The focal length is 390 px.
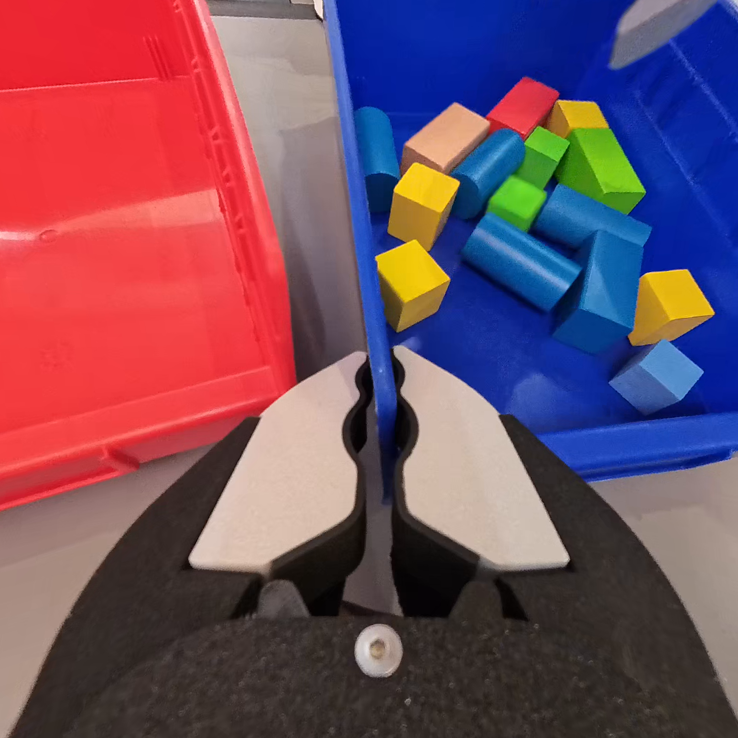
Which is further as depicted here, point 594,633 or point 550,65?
point 550,65

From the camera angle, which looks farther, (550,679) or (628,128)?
(628,128)

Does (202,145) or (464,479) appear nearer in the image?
(464,479)

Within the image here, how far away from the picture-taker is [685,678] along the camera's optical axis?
0.152 ft

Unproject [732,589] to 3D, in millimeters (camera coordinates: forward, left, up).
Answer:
(168, -170, -103)

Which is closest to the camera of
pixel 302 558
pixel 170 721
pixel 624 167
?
pixel 170 721

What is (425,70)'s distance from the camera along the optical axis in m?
0.273

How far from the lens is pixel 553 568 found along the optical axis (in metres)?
0.060

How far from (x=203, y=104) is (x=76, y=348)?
0.130m

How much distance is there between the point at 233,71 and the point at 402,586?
36.8cm

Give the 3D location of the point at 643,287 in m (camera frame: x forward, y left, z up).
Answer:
(0.208, -0.152, 0.044)

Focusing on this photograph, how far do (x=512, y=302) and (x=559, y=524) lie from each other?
181mm

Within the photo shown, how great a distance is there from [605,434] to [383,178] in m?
0.178

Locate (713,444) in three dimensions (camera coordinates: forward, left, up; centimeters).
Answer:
(14.2, -13.4, -3.0)

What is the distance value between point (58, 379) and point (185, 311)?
6.4 cm

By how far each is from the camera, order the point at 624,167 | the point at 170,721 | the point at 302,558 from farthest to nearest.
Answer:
the point at 624,167 → the point at 302,558 → the point at 170,721

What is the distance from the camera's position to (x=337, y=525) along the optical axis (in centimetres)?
6.8

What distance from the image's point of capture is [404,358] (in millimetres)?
117

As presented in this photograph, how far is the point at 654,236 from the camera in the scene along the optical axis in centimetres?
23.7

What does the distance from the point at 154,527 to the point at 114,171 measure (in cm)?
25.8

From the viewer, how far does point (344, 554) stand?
0.230 ft

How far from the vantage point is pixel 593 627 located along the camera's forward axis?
0.170 feet

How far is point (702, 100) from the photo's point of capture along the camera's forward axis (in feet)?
0.694
